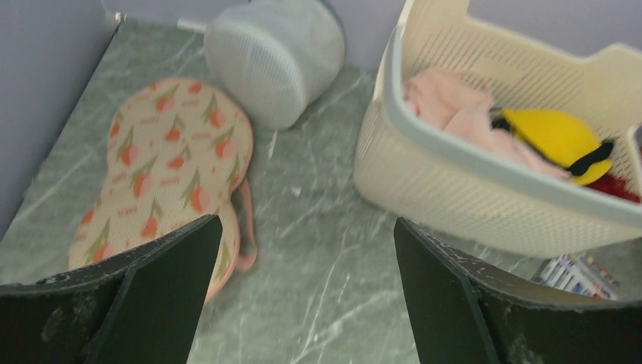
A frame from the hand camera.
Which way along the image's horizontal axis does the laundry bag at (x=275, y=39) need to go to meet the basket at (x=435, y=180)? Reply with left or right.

right

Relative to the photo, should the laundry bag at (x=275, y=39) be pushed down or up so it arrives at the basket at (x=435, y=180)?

down

